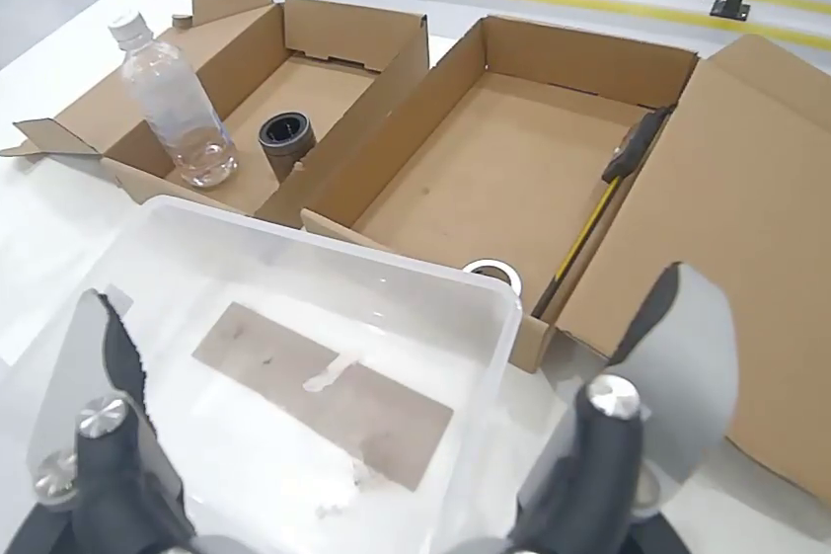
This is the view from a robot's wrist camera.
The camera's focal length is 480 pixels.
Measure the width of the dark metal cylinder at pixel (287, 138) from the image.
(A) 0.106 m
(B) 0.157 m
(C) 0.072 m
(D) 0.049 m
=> (D)
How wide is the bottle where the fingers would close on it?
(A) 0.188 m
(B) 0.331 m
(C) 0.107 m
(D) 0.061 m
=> (D)
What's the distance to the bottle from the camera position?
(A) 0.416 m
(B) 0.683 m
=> (A)
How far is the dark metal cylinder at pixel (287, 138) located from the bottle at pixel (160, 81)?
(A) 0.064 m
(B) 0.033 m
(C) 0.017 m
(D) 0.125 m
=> (D)
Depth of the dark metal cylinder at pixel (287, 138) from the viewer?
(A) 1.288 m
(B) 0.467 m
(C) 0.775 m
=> (B)
